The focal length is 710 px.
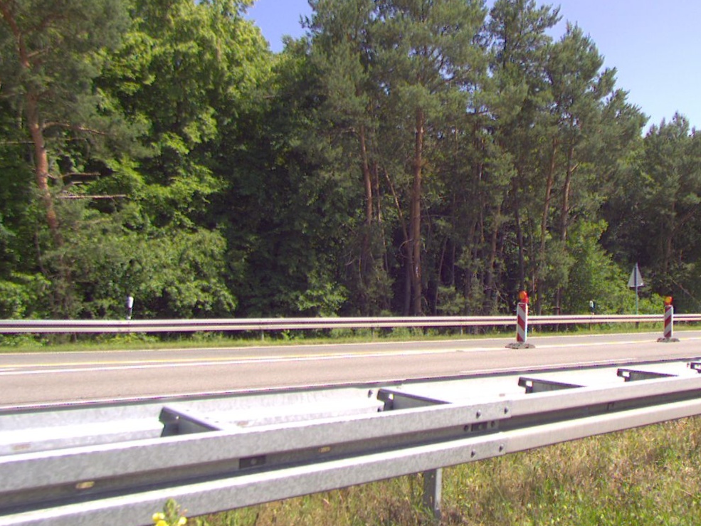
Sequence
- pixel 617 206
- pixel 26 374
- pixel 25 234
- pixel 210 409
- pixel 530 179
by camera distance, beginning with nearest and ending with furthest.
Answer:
pixel 210 409 → pixel 26 374 → pixel 25 234 → pixel 530 179 → pixel 617 206

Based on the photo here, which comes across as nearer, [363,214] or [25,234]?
[25,234]

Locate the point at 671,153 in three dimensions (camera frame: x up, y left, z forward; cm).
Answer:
(716, -2188, 4781)

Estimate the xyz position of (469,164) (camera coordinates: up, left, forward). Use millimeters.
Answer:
(4779, -6076, 36025)

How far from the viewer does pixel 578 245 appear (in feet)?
120

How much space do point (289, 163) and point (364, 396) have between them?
21636mm

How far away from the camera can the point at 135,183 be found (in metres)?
26.2

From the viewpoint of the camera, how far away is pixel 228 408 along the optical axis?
7.43 metres

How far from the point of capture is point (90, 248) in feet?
75.2

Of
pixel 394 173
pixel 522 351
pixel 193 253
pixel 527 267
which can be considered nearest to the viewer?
pixel 522 351

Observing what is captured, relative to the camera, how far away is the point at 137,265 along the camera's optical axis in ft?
80.7

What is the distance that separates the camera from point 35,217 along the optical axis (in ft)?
80.0

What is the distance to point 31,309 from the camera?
74.3 ft

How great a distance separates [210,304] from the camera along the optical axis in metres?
25.6

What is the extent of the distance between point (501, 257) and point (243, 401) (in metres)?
35.0

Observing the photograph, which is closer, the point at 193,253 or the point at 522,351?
the point at 522,351

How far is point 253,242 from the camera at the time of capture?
28.9 m

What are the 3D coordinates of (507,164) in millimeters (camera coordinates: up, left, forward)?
(4067, -6719, 30252)

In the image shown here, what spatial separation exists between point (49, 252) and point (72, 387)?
14.4m

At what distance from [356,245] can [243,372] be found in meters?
19.0

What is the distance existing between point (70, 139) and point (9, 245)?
6178 millimetres

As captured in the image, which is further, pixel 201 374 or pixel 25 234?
pixel 25 234

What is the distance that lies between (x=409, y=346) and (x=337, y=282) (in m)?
12.4
